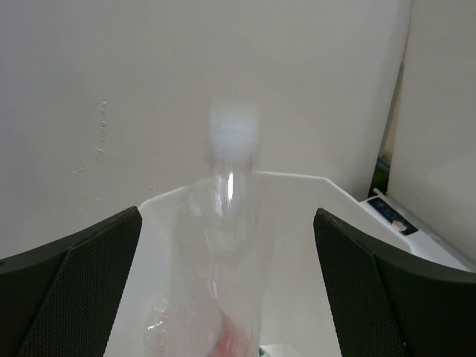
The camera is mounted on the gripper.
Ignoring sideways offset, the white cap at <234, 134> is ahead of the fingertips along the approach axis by 11.2 inches.
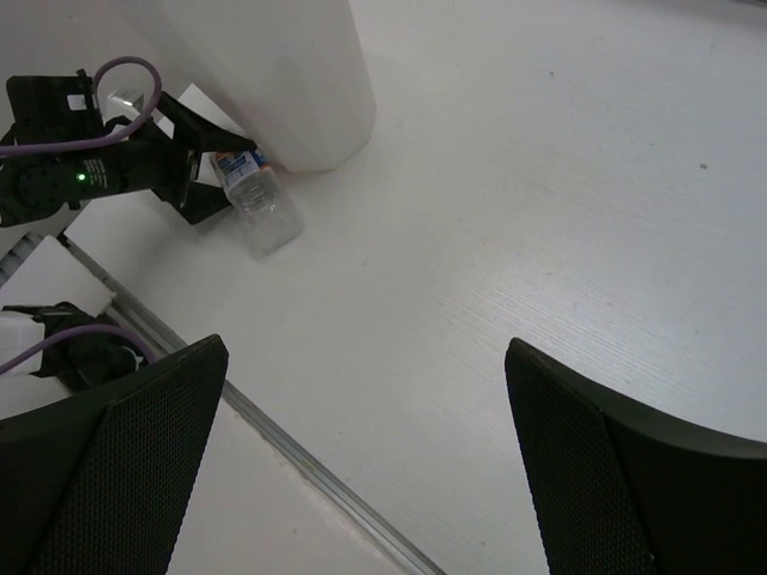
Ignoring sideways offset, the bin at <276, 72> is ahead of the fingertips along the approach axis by 14.2 inches.
